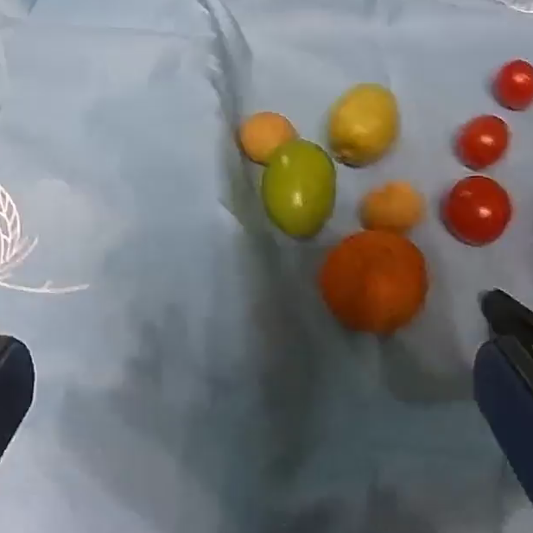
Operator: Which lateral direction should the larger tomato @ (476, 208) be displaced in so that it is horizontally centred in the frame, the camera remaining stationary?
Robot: left
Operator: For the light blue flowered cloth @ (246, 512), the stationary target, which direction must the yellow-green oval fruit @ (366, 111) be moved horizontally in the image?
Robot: left
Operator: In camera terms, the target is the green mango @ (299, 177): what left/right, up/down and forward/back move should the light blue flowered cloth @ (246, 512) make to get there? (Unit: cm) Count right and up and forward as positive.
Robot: [2.1, 11.6, 6.4]
